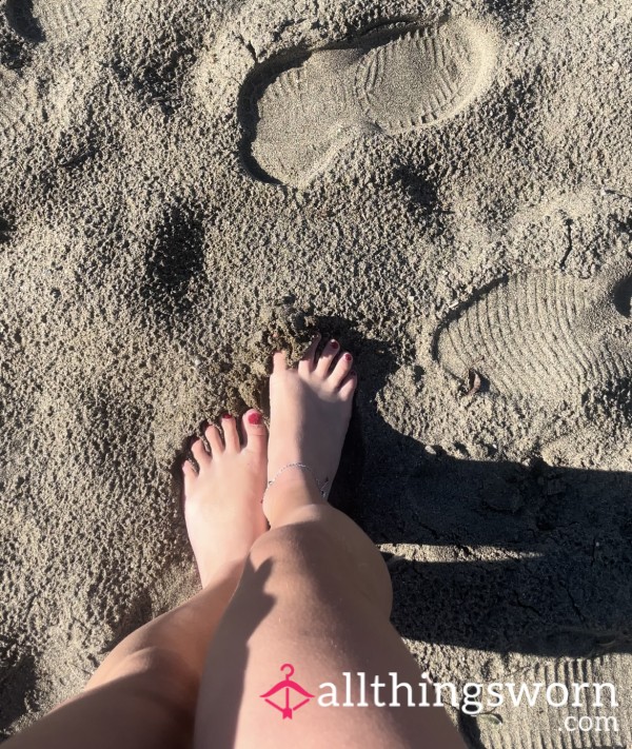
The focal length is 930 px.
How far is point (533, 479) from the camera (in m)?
1.006
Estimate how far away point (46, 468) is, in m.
1.000
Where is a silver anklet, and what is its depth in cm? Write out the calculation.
Pixel: (304, 468)
Edges: (273, 476), (329, 481)
Size in the image = sqrt((329 - 273)**2 + (481 - 476)**2) = 56 px
Physical size ~ 6.0 cm
Depth = focal length * physical size / size in the image = 930 * 6.0 / 56 = 99.6 cm
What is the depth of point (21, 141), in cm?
101.7
